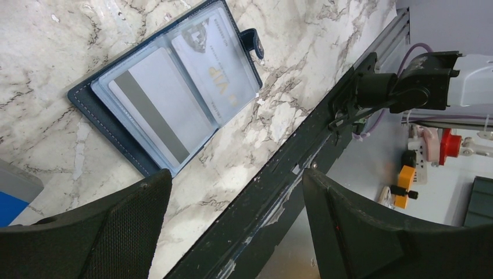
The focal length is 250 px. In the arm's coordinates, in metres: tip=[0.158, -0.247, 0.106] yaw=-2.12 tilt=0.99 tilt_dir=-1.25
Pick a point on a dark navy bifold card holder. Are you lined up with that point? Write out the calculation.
Dark navy bifold card holder: at (194, 49)
Spot straight below the gripper: (166, 152)
Offset right in the image ≈ 0.030 m
Offset up in the image ≈ 0.085 m
Image right, in the arm's axes = (cos(yaw), sin(yaw)) = (cos(-2.12), sin(-2.12)) = (-0.522, -0.853)
Image up, in the arm's axes = (-sin(yaw), cos(yaw)) = (0.853, -0.522)
Move = offset right · image right + offset up · image up = 0.030 · (-0.522, -0.853) + 0.085 · (0.853, -0.522) = (0.057, -0.070) m
New position = tip + move = (0.158, -0.247) + (0.057, -0.070) = (0.215, -0.317) m
Distance to move = √(0.057² + (-0.070)²) = 0.090 m
Lined up (within 0.02 m)? 0.090 ≥ 0.02, so no
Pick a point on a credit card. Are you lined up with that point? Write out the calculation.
Credit card: at (211, 54)
Spot straight below the gripper: (166, 152)
Offset right in the image ≈ 0.047 m
Offset up in the image ≈ 0.083 m
Image right, in the arm's axes = (cos(yaw), sin(yaw)) = (cos(-2.12), sin(-2.12)) = (-0.522, -0.853)
Image up, in the arm's axes = (-sin(yaw), cos(yaw)) = (0.853, -0.522)
Move = offset right · image right + offset up · image up = 0.047 · (-0.522, -0.853) + 0.083 · (0.853, -0.522) = (0.046, -0.083) m
New position = tip + move = (0.158, -0.247) + (0.046, -0.083) = (0.204, -0.330) m
Distance to move = √(0.046² + (-0.083)²) = 0.095 m
Lined up (within 0.02 m)? 0.095 ≥ 0.02, so no
